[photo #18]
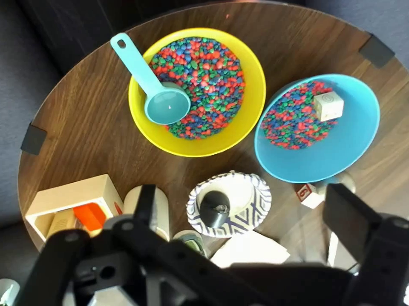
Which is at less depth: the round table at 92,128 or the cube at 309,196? the round table
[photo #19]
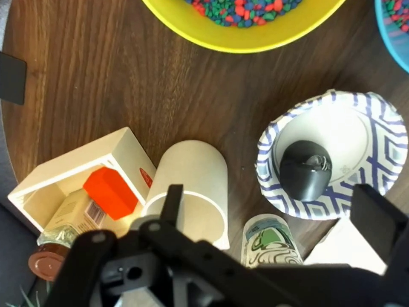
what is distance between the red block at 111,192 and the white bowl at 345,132 approximately 26.3cm
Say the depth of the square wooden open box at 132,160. approximately 32.7cm
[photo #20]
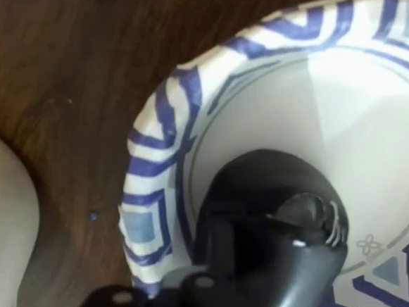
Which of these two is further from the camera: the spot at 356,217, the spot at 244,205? the spot at 356,217
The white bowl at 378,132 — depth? approximately 18.7cm
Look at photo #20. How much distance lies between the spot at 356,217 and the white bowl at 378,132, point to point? approximately 3.6cm
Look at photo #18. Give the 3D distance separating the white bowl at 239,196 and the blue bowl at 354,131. approximately 21.2cm
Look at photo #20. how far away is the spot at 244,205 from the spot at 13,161 approximately 8.4cm
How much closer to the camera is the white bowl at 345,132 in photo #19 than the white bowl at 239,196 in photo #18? 24.6cm
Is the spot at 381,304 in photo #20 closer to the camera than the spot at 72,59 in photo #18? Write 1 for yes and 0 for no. 1
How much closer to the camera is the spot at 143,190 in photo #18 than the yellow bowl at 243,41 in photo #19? 9.5cm
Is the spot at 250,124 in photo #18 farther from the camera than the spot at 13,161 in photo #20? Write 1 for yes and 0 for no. 1
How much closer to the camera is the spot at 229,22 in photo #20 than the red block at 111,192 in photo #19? 17.6cm
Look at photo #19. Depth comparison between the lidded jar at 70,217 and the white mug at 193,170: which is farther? the lidded jar
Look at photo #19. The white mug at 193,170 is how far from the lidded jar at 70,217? approximately 15.0cm
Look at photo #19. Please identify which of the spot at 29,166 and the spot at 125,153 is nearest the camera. the spot at 125,153
